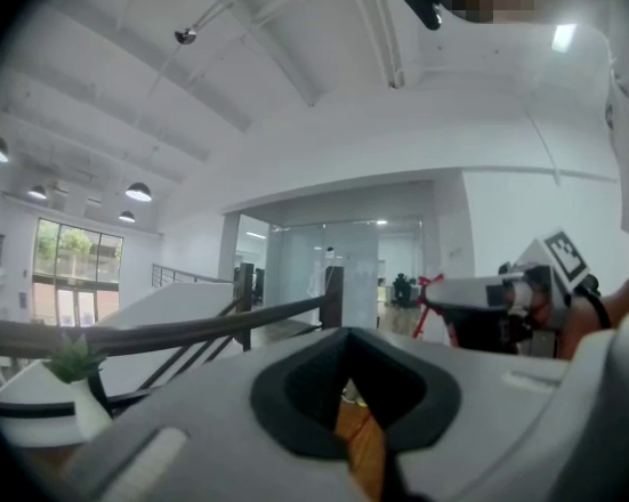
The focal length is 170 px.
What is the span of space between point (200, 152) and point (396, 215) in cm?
486.4

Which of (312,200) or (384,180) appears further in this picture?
(312,200)

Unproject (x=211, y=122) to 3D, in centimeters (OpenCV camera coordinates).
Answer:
(-210.5, -244.1, 269.4)

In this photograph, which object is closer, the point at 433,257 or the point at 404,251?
the point at 433,257

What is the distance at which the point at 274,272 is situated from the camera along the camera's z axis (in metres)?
4.724

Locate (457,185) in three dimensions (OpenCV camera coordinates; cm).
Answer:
(148.8, -69.5, 136.1)

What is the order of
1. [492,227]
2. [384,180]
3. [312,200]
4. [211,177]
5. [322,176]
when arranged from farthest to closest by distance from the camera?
[312,200] → [211,177] → [322,176] → [384,180] → [492,227]

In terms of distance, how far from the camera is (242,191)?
2.644m

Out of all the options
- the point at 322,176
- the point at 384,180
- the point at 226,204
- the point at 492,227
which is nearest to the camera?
the point at 492,227

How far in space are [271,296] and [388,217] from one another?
11.667ft

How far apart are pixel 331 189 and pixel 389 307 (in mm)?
4287

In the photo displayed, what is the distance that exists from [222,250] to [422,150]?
3.664 metres

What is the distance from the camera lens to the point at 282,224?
483.3 centimetres

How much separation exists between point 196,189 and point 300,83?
3.369 metres

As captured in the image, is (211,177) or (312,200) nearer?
(211,177)

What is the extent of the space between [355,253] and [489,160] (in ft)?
10.086

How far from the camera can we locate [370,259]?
11.965 feet

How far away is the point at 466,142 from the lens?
1086mm

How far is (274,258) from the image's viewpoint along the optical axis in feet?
15.560

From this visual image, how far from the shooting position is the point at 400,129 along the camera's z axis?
4.782 ft

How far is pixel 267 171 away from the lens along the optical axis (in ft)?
7.860

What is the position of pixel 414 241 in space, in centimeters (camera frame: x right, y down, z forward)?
(235.4, -21.5, 360.6)

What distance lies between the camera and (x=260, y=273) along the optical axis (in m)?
5.609
